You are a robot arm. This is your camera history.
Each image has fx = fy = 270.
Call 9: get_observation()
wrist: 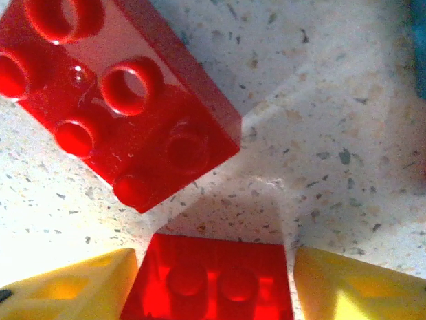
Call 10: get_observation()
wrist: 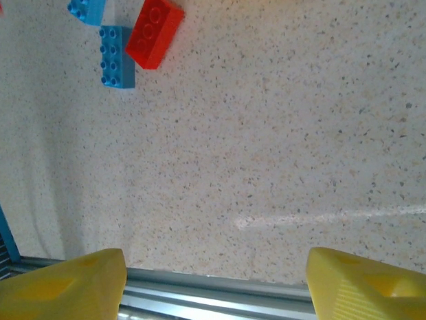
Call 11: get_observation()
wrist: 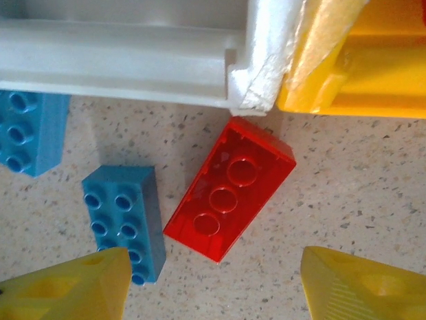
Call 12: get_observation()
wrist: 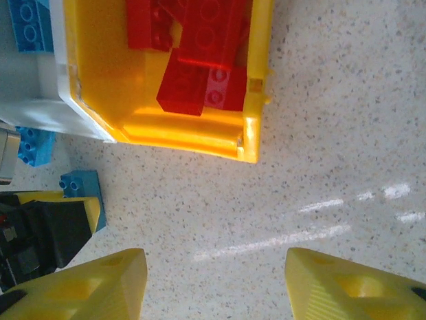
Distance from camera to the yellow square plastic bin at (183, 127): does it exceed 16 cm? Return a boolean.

true

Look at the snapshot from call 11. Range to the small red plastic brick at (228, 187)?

11.6 cm

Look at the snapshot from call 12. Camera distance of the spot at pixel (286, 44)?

19.9 cm

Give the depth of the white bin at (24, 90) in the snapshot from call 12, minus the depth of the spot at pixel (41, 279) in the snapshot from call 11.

18.1 cm

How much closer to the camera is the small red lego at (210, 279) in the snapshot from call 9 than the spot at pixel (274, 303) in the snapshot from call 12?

18.2 cm

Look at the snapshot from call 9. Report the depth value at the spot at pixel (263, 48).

6.3 cm

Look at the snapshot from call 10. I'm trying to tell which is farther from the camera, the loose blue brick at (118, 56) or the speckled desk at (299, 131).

the loose blue brick

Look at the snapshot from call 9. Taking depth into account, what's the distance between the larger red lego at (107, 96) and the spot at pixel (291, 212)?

6.5 cm

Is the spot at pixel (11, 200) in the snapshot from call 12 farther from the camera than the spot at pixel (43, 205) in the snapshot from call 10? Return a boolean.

false

